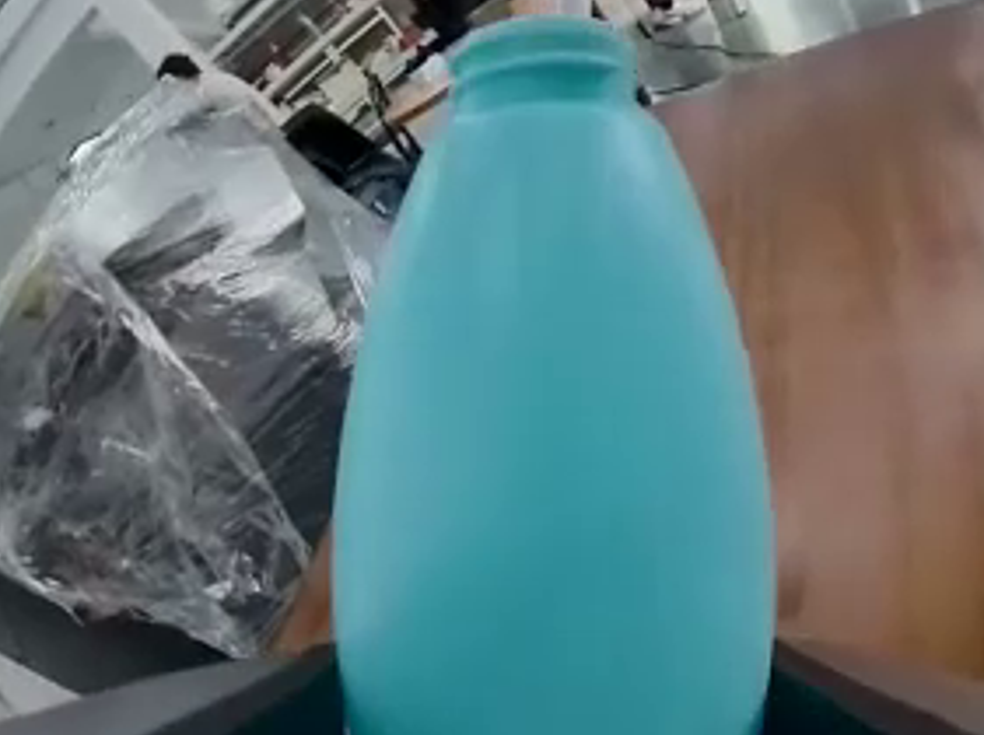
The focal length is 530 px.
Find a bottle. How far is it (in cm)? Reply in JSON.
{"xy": [548, 484], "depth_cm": 5.8}
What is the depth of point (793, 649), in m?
0.07
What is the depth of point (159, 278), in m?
0.39
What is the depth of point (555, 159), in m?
0.06
